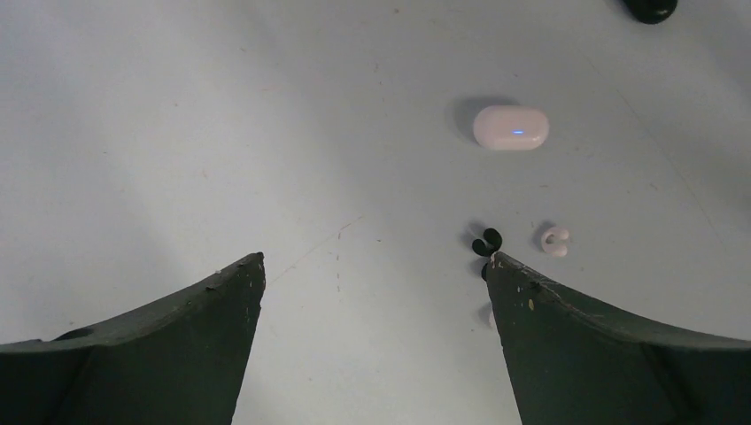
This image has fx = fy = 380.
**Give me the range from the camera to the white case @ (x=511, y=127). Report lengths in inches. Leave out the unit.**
13.0

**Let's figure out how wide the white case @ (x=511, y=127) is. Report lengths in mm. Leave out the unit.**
39

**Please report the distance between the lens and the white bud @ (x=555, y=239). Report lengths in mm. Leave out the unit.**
349

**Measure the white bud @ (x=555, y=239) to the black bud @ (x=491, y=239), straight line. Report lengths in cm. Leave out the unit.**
6.3

